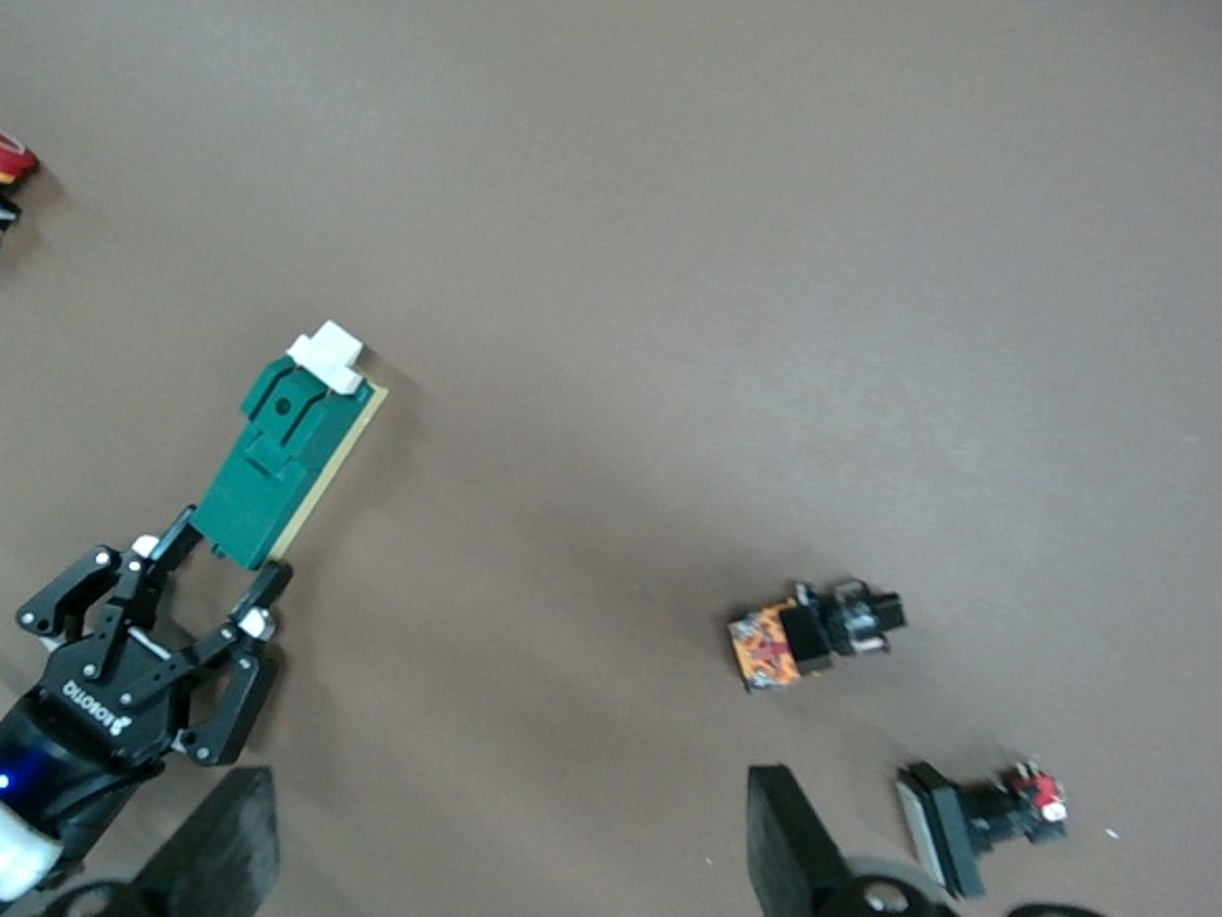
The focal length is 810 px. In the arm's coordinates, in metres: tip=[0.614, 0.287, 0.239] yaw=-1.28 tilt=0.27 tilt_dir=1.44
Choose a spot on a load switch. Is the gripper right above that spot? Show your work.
Load switch: pixel (293, 450)
Going straight down, the gripper lands at: (653, 618)
Offset right in the image ≈ -0.170 m
Offset up in the image ≈ 0.086 m
Image right, in the arm's axes = (cos(yaw), sin(yaw)) = (cos(-1.28), sin(-1.28)) = (0.287, -0.958)
Image up, in the arm's axes = (-sin(yaw), cos(yaw)) = (0.958, 0.287)
Move = offset right · image right + offset up · image up = -0.170 · (0.287, -0.958) + 0.086 · (0.958, 0.287) = (0.034, 0.188) m
New position = tip + move = (0.614, 0.287) + (0.034, 0.188) = (0.648, 0.475) m
Distance to move = √(0.034² + 0.188²) = 0.191 m
Lined up (within 0.02 m)? 0.191 ≥ 0.02, so no
